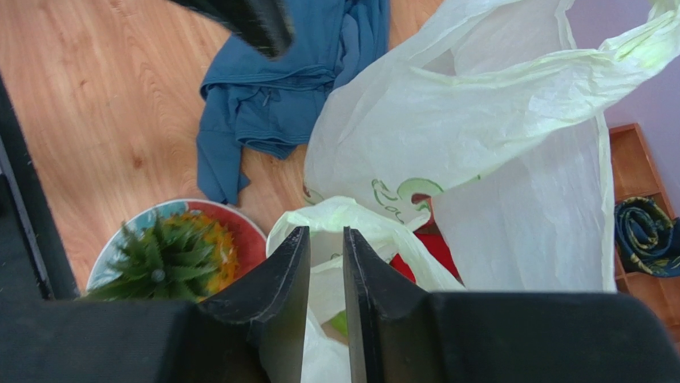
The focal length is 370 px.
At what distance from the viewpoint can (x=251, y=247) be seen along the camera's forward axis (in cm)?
43.2

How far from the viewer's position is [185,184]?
17.85 inches

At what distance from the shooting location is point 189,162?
1.504ft

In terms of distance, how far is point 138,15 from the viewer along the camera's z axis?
0.487 m

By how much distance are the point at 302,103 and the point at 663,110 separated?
423mm

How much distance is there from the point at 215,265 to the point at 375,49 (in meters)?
0.311

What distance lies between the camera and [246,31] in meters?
0.155

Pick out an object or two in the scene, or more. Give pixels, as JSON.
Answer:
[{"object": "red fruit", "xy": [440, 254]}]

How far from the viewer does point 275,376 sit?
0.207ft

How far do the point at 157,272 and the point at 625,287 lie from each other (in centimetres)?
50.0

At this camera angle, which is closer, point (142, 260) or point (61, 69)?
point (142, 260)

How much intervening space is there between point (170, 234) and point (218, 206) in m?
0.133

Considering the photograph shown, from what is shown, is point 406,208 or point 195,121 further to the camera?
point 195,121

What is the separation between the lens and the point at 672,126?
437mm

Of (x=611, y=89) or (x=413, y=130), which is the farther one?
(x=413, y=130)

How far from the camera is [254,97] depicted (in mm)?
458

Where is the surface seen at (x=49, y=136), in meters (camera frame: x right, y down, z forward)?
(-0.367, -0.070, 0.448)

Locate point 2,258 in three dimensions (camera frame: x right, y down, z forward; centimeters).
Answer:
(-39.8, 7.9, 41.5)
